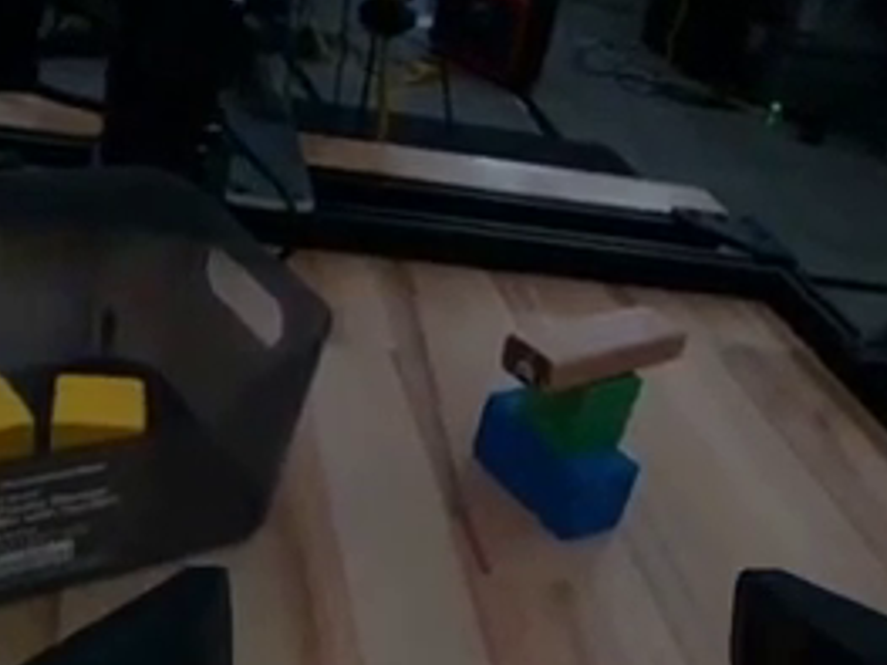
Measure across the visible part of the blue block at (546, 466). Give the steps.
Physical size: about 6.4 cm
Opposite edges: (481, 424), (619, 515)
Size in the image = sqrt((619 - 481)^2 + (515 - 424)^2) = 165 px
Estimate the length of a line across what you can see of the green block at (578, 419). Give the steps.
Physical size: about 3.8 cm
Opposite edges: (533, 428), (632, 409)
Size in the image = sqrt((632 - 533)^2 + (428 - 409)^2) = 101 px
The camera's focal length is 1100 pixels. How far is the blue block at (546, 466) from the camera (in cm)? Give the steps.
Distance from the camera = focal length * physical size / size in the image = 1100 * 6.4 / 165 = 42.7 cm
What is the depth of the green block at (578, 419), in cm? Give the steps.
Distance from the camera = focal length * physical size / size in the image = 1100 * 3.8 / 101 = 41.4 cm
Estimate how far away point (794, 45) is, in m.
4.351
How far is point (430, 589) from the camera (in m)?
0.374
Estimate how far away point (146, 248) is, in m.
0.423
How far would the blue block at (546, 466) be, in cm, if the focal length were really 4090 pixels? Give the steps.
Distance from the camera = focal length * physical size / size in the image = 4090 * 6.4 / 165 = 158.6 cm
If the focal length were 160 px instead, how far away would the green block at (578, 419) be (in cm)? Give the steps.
Distance from the camera = focal length * physical size / size in the image = 160 * 3.8 / 101 = 6.0 cm
